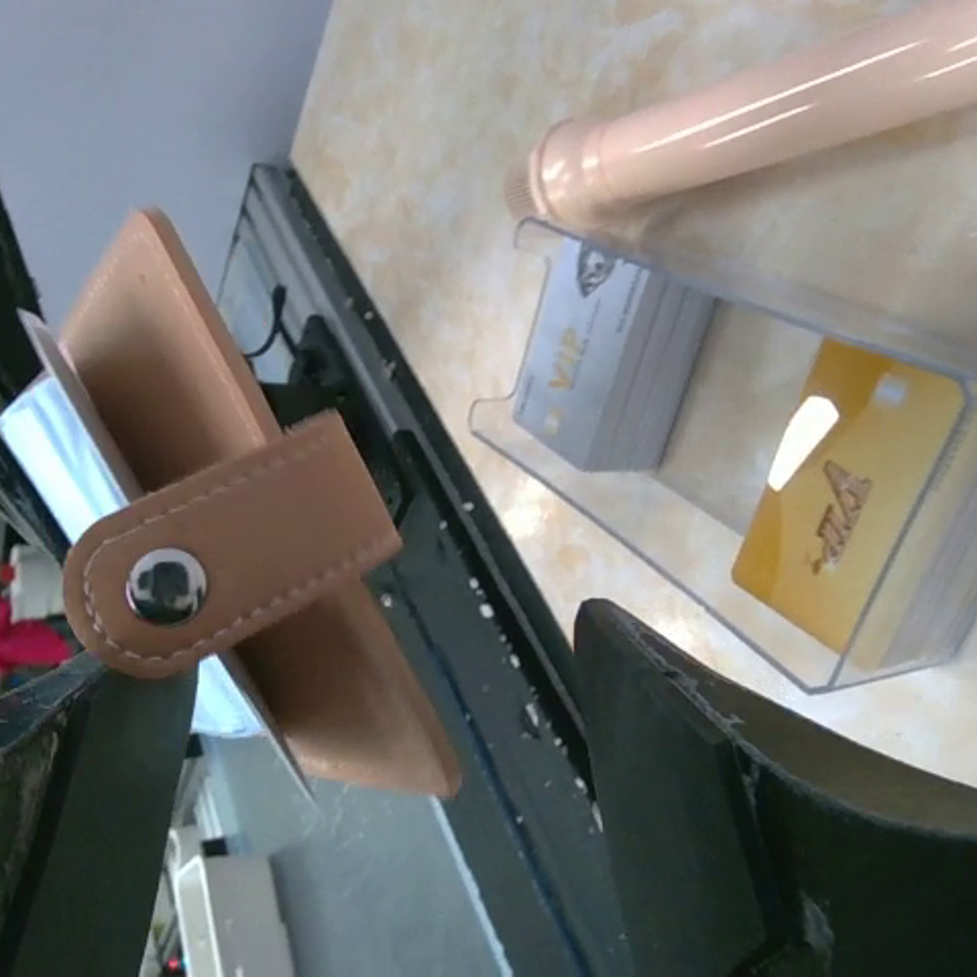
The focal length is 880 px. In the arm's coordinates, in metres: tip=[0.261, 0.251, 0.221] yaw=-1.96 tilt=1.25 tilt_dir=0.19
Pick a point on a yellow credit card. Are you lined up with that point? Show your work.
Yellow credit card: at (874, 422)
Spot straight below the gripper: (936, 587)
Error right in the image ≈ -0.010 m
Error up in the image ≈ 0.047 m
Image right, in the arm's axes = (cos(yaw), sin(yaw)) = (cos(-1.96), sin(-1.96)) = (-0.379, -0.925)
Image up, in the arm's axes = (-sin(yaw), cos(yaw)) = (0.925, -0.379)
Move = error right × image right + error up × image up = -0.010 × (-0.379, -0.925) + 0.047 × (0.925, -0.379) = (0.047, -0.009) m
New position = tip + move = (0.261, 0.251) + (0.047, -0.009) = (0.308, 0.242) m
Length of the move = √(0.047² + (-0.009)²) = 0.048 m
Lined up (within 0.02 m)? 0.048 ≥ 0.02, so no
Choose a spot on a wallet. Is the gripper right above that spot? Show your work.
Wallet: at (261, 503)
Spot straight below the gripper: (936, 587)
Error right in the image ≈ 0.026 m (measured in the arm's xy plane; from this camera angle, the point appears left of the landing spot)
Error up in the image ≈ 0.017 m
Image right, in the arm's axes = (cos(yaw), sin(yaw)) = (cos(-1.96), sin(-1.96)) = (-0.379, -0.925)
Image up, in the arm's axes = (-sin(yaw), cos(yaw)) = (0.925, -0.379)
Move = error right × image right + error up × image up = 0.026 × (-0.379, -0.925) + 0.017 × (0.925, -0.379) = (0.006, -0.030) m
New position = tip + move = (0.261, 0.251) + (0.006, -0.030) = (0.267, 0.221) m
Length of the move = √(0.006² + (-0.030)²) = 0.031 m
Lined up (within 0.02 m)? 0.031 ≥ 0.02, so no
